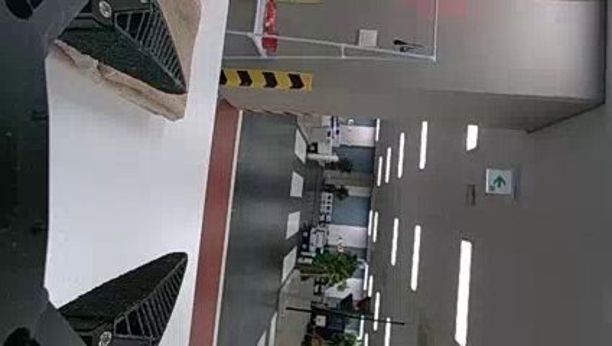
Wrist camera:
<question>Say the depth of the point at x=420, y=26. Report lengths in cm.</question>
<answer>Depth: 215.0 centimeters.</answer>
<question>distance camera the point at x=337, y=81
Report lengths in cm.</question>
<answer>The point at x=337, y=81 sits about 217.6 centimeters away.</answer>
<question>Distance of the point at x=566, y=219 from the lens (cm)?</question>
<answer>223.2 centimeters.</answer>
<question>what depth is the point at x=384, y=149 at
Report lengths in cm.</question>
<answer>1058.7 centimeters from the camera.</answer>
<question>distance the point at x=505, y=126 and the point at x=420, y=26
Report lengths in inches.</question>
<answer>Looks like 48.3 inches.</answer>
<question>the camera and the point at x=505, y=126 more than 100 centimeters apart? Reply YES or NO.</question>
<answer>YES</answer>
